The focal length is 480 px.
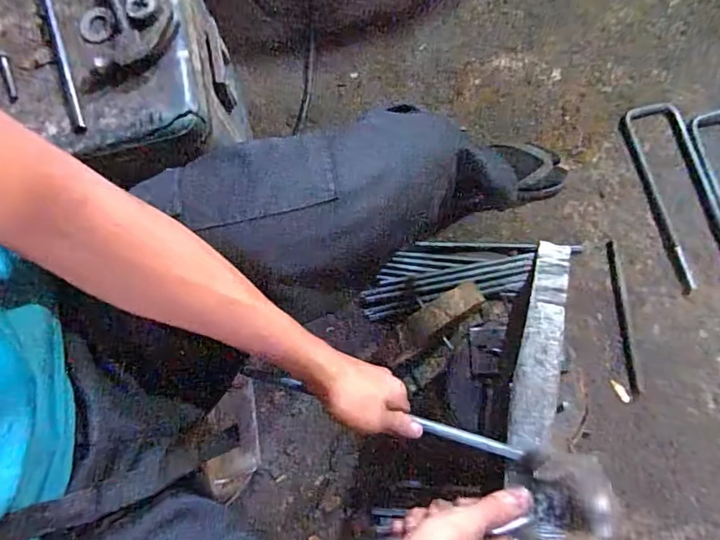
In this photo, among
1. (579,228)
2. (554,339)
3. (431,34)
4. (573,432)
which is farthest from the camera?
(431,34)

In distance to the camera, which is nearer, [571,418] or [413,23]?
[571,418]

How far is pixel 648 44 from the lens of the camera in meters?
0.959

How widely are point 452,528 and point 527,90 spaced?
2.853 feet

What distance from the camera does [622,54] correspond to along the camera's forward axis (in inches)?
37.73

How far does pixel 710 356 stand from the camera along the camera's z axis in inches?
33.28

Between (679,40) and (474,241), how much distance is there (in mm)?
590

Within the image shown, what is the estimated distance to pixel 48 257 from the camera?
0.309 metres

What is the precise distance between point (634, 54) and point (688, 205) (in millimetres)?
318

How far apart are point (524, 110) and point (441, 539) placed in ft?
2.786

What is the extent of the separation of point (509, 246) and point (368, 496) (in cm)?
50.2

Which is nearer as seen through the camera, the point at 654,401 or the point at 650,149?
the point at 654,401

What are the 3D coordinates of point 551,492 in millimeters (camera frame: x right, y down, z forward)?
(148, 172, 366)

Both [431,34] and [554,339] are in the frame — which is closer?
[554,339]

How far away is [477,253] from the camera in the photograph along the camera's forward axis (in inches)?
34.41

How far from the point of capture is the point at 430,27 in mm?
996

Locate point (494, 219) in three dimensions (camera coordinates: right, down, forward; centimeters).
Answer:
(25.4, -9.4, 90.4)

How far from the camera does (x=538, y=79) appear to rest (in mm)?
969

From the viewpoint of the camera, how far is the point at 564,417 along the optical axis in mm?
628

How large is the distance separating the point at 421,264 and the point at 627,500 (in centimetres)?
52.6

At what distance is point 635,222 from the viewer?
89.4 cm

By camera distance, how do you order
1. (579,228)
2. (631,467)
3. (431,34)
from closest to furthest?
(631,467) → (579,228) → (431,34)

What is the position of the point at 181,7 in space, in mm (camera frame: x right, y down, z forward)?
(-211, -309, 574)
